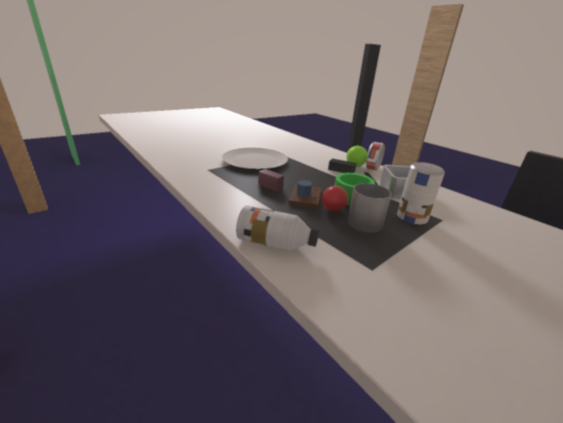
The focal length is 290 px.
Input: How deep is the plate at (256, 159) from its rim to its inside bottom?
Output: 1.2cm.
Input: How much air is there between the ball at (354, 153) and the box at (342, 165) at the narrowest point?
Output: 1.6cm.
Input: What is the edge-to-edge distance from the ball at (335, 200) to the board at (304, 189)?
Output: 1.0cm.
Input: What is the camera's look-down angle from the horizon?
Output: 29 deg.
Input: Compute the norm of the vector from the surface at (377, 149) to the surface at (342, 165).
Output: 11.6cm.
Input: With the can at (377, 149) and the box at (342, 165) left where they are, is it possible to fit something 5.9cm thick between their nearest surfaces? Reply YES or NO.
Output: NO.
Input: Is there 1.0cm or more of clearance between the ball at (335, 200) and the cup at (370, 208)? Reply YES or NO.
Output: YES.
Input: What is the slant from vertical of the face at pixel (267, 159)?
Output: 89 deg.
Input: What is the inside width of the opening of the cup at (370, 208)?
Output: 7.2cm.
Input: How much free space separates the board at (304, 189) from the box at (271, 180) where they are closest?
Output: 2.8cm.
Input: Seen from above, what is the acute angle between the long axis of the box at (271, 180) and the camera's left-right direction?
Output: 38 deg.
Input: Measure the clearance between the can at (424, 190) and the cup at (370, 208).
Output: 5.0cm.
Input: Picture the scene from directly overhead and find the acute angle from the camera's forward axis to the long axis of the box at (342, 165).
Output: 68 deg.
